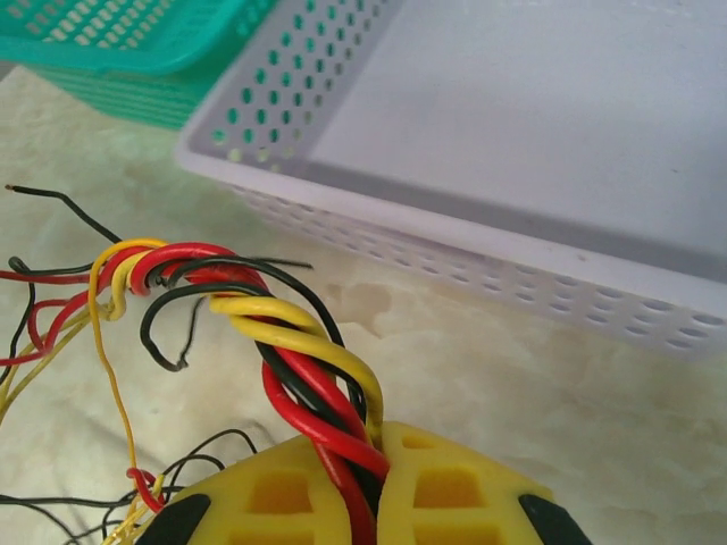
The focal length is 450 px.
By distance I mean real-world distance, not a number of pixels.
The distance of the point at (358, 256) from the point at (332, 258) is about two centimetres.
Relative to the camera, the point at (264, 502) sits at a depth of seven centimetres.
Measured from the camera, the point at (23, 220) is thirty-six centimetres away.
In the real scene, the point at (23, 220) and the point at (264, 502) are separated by forty centimetres, point to point.
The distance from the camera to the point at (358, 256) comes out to twenty-five centimetres.
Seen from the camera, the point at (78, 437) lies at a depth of twenty-five centimetres.
